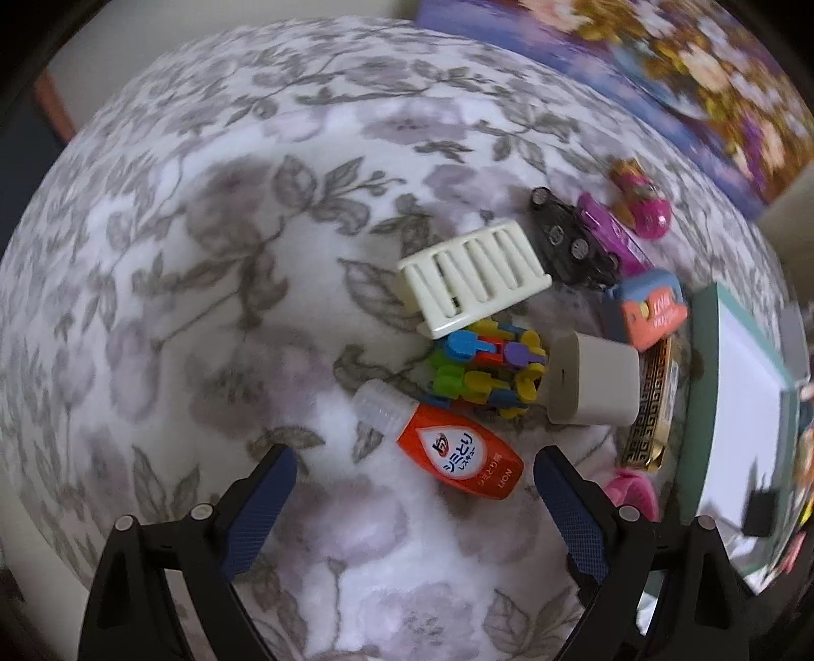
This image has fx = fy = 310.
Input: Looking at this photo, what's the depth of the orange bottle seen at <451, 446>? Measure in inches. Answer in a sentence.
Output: The z-distance from the camera to the orange bottle seen at <451, 446> is 4.5 in.
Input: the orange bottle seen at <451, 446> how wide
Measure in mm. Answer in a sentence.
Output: The breadth of the orange bottle seen at <451, 446> is about 24 mm.
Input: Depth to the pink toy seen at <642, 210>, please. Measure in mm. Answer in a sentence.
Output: In camera coordinates, the pink toy seen at <642, 210> has a depth of 149 mm.
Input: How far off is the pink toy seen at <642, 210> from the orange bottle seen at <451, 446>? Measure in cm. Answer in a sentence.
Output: The pink toy seen at <642, 210> lies at a distance from the orange bottle seen at <451, 446> of about 19.5 cm.
